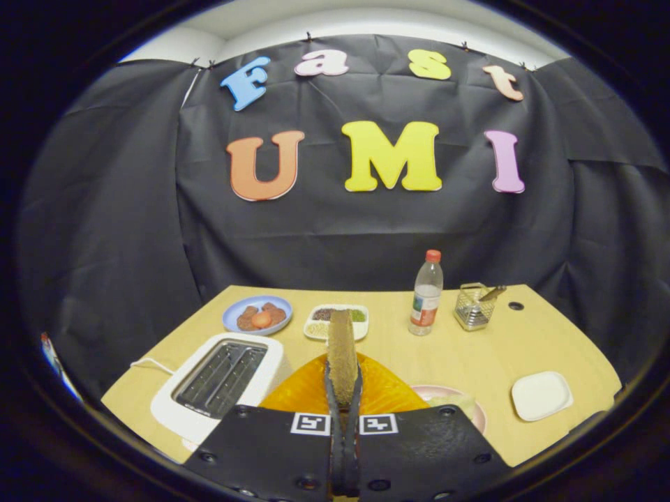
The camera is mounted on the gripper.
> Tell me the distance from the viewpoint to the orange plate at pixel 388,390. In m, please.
0.086 m.
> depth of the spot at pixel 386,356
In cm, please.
42.1 cm.
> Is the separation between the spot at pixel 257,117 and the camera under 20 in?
No.
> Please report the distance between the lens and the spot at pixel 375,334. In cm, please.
50.5 cm.
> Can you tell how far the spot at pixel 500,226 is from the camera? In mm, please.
738 mm.
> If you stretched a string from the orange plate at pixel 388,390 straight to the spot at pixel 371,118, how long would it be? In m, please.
0.897 m.
